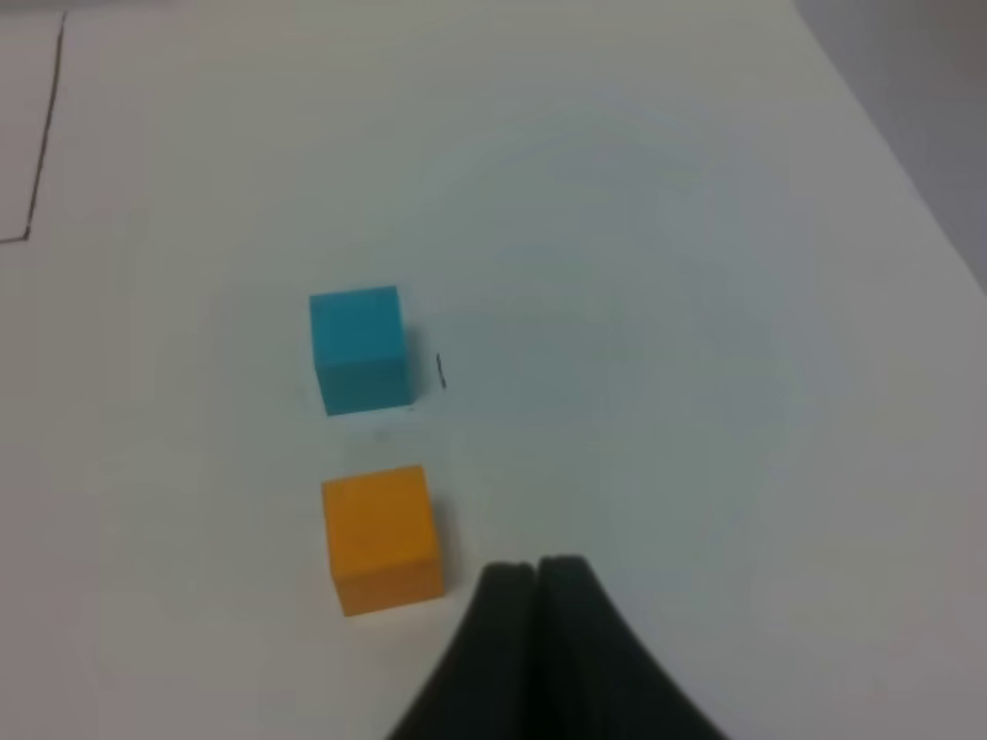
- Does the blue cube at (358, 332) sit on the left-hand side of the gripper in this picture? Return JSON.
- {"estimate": true}
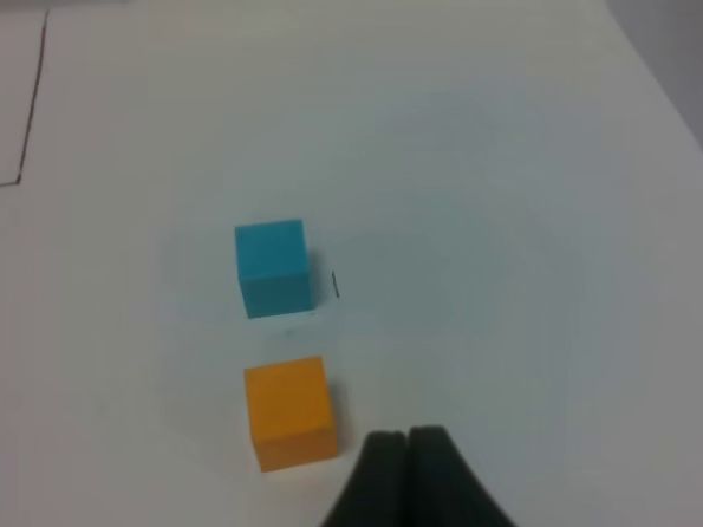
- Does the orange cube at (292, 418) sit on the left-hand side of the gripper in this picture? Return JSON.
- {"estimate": true}
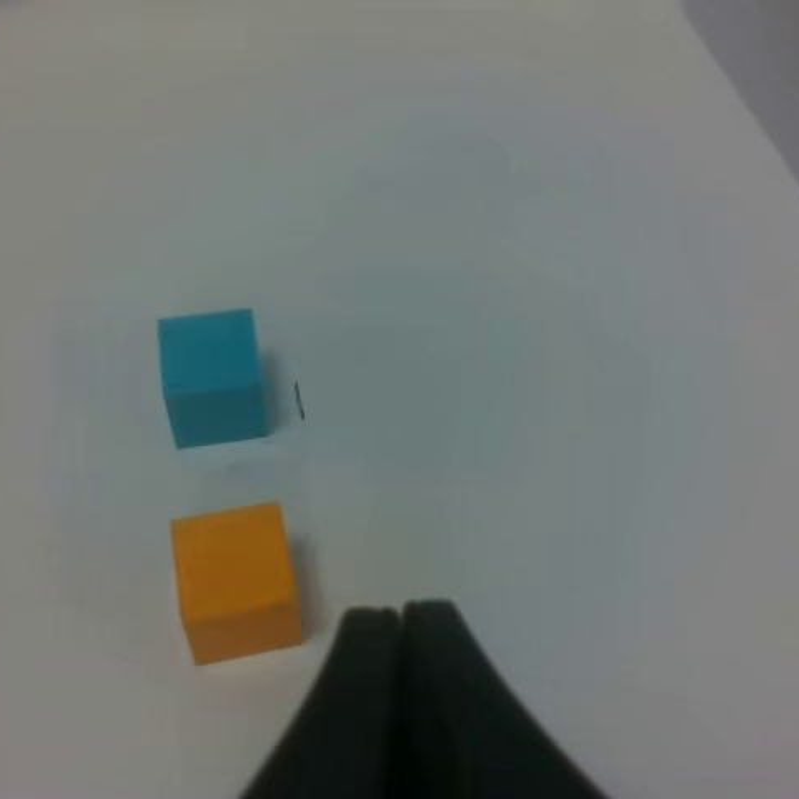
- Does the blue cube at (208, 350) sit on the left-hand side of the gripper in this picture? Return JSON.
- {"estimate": true}
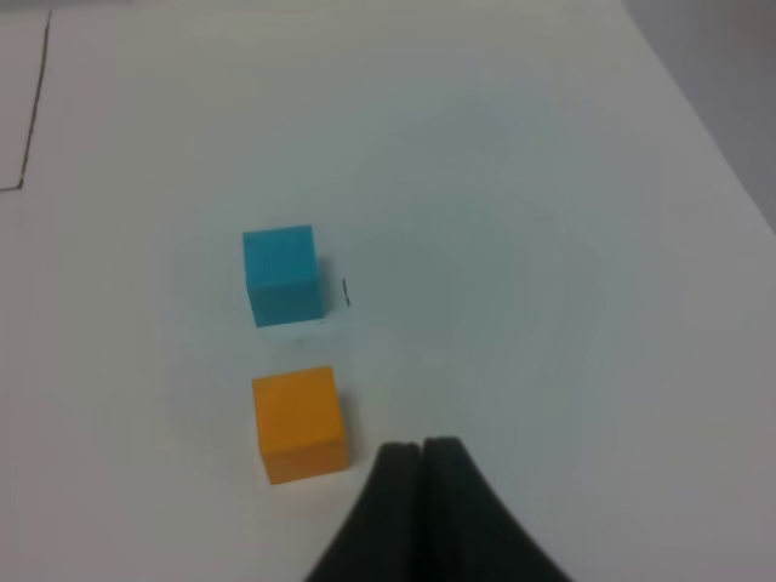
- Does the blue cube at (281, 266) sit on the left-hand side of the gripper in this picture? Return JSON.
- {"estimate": true}
